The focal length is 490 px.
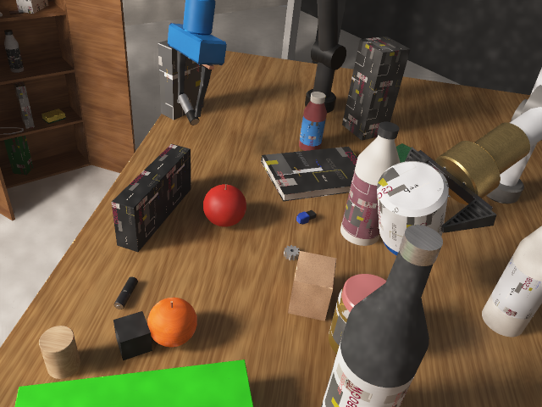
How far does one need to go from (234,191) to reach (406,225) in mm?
315

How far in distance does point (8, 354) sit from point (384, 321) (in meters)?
0.467

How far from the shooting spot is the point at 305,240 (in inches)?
32.26

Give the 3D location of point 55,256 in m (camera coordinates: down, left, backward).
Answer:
(0.213, 0.867, -1.957)

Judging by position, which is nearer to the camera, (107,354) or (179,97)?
(107,354)

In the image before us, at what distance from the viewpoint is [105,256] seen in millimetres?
746

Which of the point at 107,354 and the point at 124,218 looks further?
the point at 124,218

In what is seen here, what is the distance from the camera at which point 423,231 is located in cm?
38.9

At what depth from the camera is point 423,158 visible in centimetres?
65.9

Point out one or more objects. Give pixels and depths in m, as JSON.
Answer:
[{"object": "book", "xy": [311, 172], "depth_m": 0.953}, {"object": "box", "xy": [312, 286], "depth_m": 0.650}, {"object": "battery", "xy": [125, 292], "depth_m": 0.676}, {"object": "plug", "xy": [306, 217], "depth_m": 0.844}]

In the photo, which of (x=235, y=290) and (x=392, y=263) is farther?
(x=392, y=263)

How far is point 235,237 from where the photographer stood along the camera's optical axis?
80.8 centimetres

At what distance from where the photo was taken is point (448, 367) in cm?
64.7

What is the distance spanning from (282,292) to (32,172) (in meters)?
2.032

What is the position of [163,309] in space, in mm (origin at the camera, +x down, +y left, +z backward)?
(133, 134, -606)

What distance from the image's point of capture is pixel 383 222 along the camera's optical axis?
0.618m

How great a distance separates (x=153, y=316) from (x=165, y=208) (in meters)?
0.247

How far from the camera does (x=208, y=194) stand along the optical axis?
2.626ft
